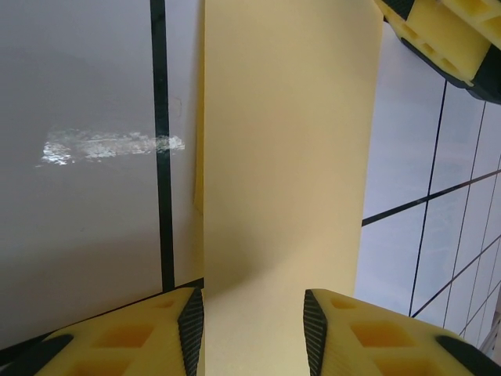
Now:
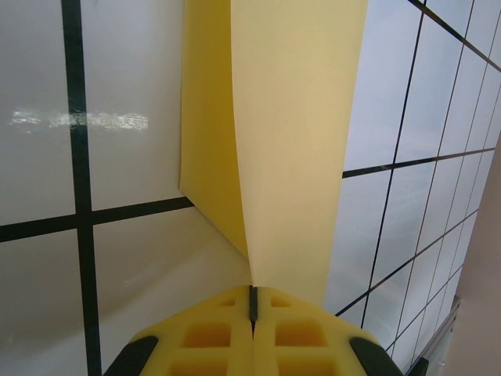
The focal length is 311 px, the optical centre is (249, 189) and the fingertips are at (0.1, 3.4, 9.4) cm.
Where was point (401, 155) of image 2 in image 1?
[436, 186]
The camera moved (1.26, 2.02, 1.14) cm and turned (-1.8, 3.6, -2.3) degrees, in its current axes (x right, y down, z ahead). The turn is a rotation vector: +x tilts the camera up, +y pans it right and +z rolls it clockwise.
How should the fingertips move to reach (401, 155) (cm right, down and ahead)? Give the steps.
In image 1: (436, 186)
Lens distortion: small
Corrected for the turn = (436, 186) rotated by (1.8, -3.6, 2.3) degrees = (411, 183)
Parallax in y = 183 - 155 = 28 px
Pixels from centre = 183 - 189 = -6 px
Depth = (focal length · move down - pixels from centre · move ahead) / parallax = (311 · 2.02 - (-6) · 1.14) / 28 = (628.22 - (-6.84)) / 28 = 635.06 / 28 = 22.7 cm
Right of the camera ≈ 11.3 cm
Down from the camera ≈ -2.5 cm
From the fingertips = (right, down, depth) - fingertips = (11.3, -2.5, 22.7) - (0.1, 3.4, 9.4) = (11.2, -5.9, 13.3) cm
Between the fingers? no
